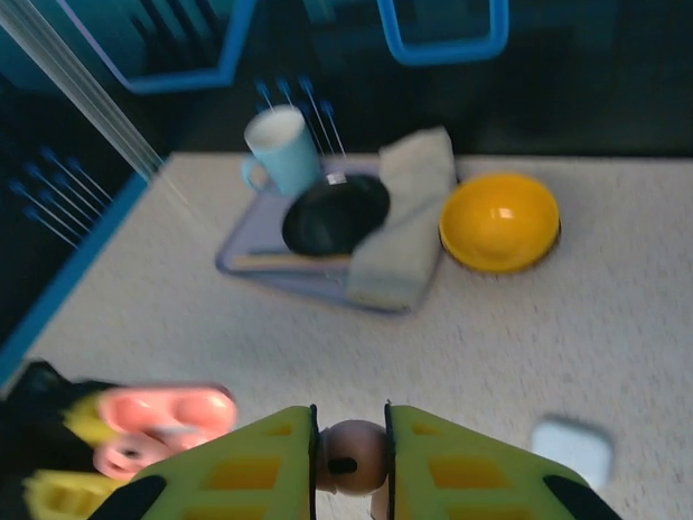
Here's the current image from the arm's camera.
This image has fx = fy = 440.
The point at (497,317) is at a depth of 17.7 in.
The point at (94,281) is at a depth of 27.1 in.
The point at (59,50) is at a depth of 27.1 in.
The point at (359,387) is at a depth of 17.8 in.
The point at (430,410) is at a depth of 16.4 in.
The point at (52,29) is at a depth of 26.3 in.
